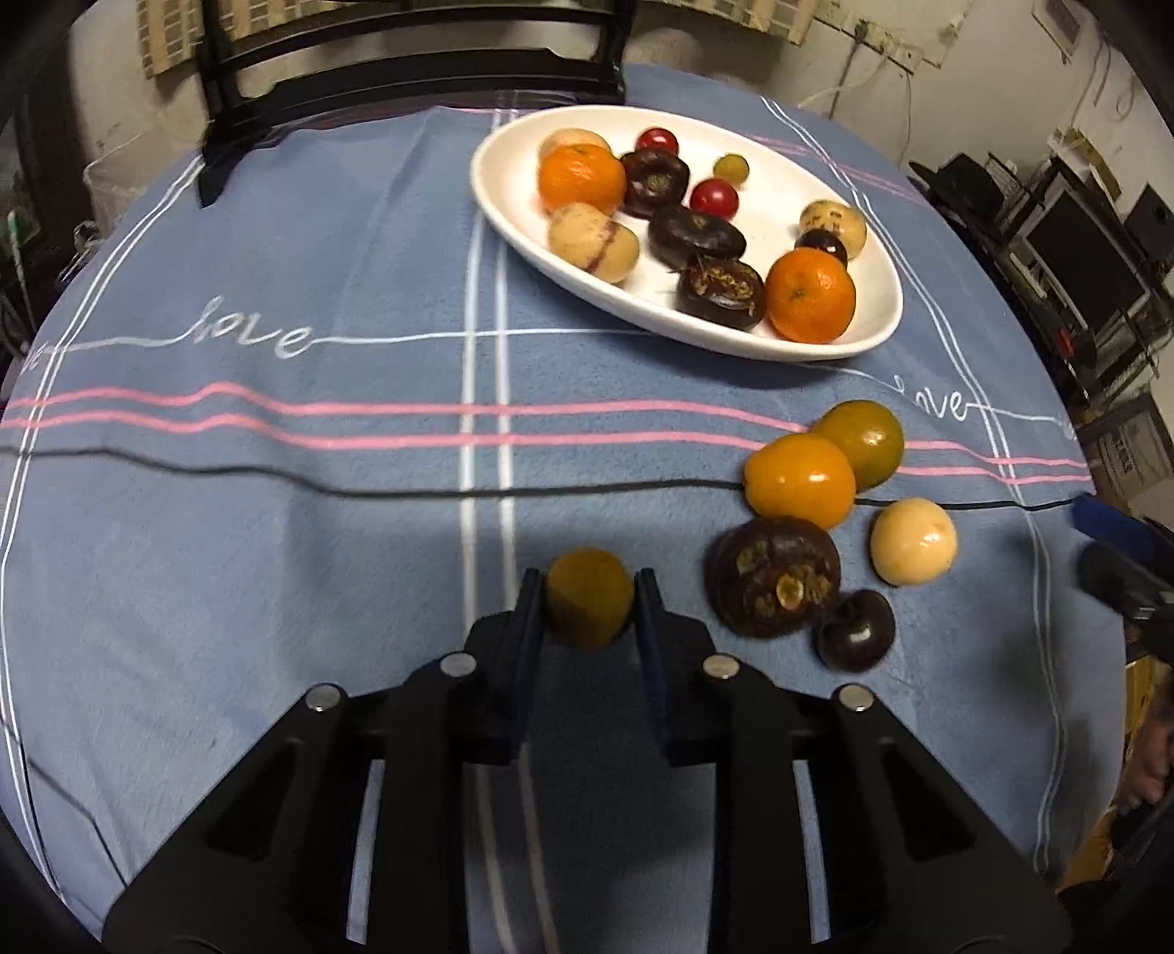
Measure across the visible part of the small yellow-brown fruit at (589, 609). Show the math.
Real span: about 2.7 cm
Edge pixels: (589, 547), (589, 649)
Span in the image = 649 - 547 = 102 px
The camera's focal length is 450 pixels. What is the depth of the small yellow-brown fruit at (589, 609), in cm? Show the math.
Depth = focal length * real span / span in the image = 450 * 2.7 / 102 = 11.9 cm
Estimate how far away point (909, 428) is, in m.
0.195
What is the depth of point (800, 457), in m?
0.143
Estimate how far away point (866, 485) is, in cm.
16.0
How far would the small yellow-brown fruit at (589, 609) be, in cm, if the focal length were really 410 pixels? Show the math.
Depth = focal length * real span / span in the image = 410 * 2.7 / 102 = 10.9 cm
